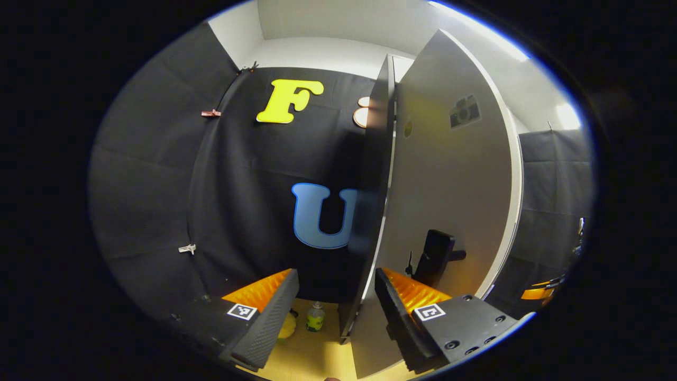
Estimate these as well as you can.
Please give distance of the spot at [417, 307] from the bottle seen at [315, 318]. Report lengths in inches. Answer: 22.0
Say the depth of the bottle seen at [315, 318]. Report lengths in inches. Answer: 16.7
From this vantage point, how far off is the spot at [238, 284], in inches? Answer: 25.5
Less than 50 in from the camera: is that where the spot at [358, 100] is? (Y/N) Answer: Y.
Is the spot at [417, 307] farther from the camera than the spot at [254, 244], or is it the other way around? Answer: spot at [254, 244]
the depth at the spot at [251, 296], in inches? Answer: 3.3
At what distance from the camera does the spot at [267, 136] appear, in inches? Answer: 26.9
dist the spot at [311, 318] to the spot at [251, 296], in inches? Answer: 21.1
